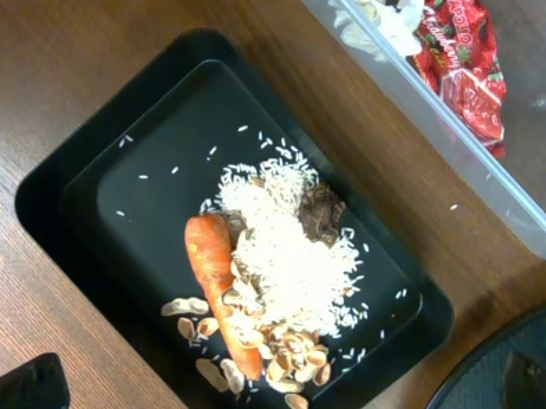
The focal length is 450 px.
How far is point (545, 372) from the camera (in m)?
0.081
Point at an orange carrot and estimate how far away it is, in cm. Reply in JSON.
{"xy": [208, 243], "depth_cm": 30.8}
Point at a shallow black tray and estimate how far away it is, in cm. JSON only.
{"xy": [103, 216], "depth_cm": 33.7}
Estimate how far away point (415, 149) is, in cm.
33.3
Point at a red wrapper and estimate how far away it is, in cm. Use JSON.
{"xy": [458, 64], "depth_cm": 31.6}
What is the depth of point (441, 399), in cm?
34.0
